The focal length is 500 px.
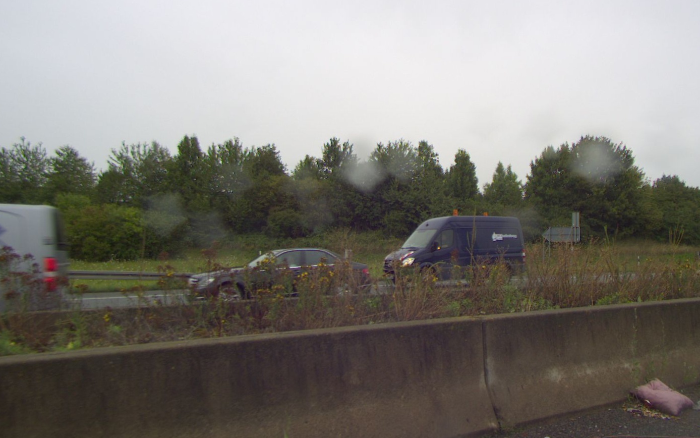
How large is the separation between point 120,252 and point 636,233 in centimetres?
5619

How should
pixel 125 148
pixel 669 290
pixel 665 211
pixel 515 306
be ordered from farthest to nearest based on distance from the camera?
pixel 125 148 > pixel 665 211 > pixel 669 290 > pixel 515 306

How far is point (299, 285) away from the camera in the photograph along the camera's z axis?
3983mm

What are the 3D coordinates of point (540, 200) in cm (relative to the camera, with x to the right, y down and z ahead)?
(2061, -195, 5247)

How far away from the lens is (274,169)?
2397 inches

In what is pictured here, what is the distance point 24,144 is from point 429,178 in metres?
50.3

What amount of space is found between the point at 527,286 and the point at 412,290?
192 cm

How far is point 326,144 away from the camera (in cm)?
6168

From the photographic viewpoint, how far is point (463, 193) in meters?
54.3

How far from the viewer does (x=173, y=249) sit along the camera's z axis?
687 cm

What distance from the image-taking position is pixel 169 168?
56579 mm

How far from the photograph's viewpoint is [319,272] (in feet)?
13.0

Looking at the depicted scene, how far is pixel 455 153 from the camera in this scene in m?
55.2

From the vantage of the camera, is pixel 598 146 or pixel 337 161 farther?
pixel 337 161

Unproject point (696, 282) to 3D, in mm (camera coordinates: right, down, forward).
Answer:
(3941, 695, 5423)

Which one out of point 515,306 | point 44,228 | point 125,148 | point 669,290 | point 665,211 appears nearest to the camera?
point 515,306

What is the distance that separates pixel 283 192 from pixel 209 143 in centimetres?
986

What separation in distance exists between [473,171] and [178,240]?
5131 centimetres

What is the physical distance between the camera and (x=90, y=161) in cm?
6588

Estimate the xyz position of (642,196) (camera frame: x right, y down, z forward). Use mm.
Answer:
(30734, -2302, 50509)

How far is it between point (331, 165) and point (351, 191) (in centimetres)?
424

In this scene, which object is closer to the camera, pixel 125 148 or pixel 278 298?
pixel 278 298

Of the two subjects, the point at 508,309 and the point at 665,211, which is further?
the point at 665,211
